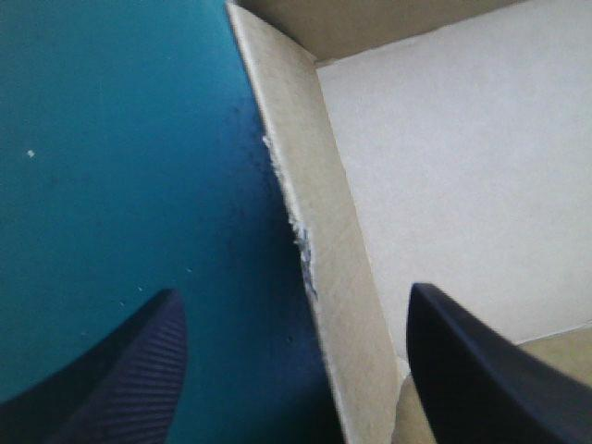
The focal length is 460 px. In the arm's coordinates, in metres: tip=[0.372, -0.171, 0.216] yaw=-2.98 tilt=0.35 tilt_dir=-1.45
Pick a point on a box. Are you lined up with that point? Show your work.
Box: at (428, 122)
Where the gripper would land: (291, 251)
Offset right in the picture ≈ 0.079 m
Offset up in the picture ≈ 0.070 m
Picture right, in the arm's axes = (cos(yaw), sin(yaw)) = (cos(-2.98), sin(-2.98)) = (-0.987, -0.161)
Picture up, in the arm's axes = (-sin(yaw), cos(yaw)) = (0.161, -0.987)
Move = offset right × picture right + offset up × picture up = 0.079 × (-0.987, -0.161) + 0.070 × (0.161, -0.987) = (-0.067, -0.082) m
Goal = tip + move = (0.372, -0.171) + (-0.067, -0.082) = (0.305, -0.253) m
Distance to move = √((-0.067)² + (-0.082)²) = 0.106 m
Lined up (within 0.02 m)? 0.106 ≥ 0.02, so no
